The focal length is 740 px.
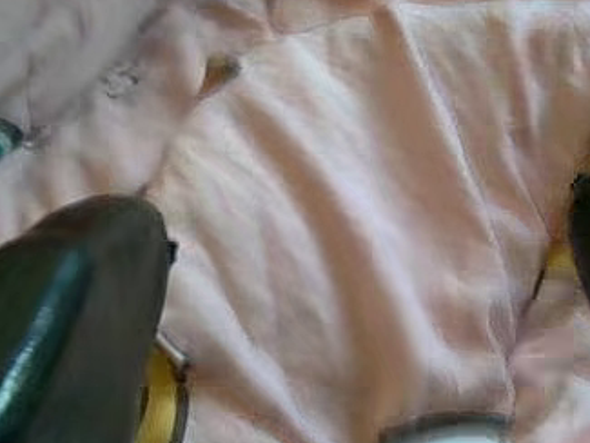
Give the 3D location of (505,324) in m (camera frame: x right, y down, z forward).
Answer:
(0.082, 0.040, 0.278)

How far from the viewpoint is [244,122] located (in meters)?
0.297

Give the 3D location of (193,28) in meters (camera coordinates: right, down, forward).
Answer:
(-0.073, -0.138, 0.548)

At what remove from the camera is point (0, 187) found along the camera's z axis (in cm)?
43.5

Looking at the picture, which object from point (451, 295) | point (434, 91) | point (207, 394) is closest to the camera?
point (207, 394)

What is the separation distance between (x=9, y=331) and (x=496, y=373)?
0.752 ft

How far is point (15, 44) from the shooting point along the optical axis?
0.503 m

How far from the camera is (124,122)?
0.468 metres

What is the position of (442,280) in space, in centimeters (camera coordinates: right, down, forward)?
(5.6, 2.3, 27.5)

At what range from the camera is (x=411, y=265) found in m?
0.274

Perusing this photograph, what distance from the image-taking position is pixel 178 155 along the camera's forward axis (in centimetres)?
28.2

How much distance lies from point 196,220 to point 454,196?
0.353 ft

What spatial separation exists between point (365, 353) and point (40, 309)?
20.1cm

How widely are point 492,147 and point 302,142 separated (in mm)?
85

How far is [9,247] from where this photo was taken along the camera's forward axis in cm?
7.5

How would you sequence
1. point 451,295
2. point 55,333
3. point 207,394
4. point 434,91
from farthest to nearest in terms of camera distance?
point 434,91, point 451,295, point 207,394, point 55,333

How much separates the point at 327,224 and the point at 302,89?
0.238ft

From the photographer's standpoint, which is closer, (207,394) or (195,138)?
(207,394)

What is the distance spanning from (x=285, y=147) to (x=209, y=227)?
0.052 meters

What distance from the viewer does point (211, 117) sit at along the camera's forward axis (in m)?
0.297

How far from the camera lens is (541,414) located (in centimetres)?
25.3

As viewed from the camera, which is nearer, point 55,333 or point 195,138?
point 55,333

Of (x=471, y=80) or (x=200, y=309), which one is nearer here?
(x=200, y=309)
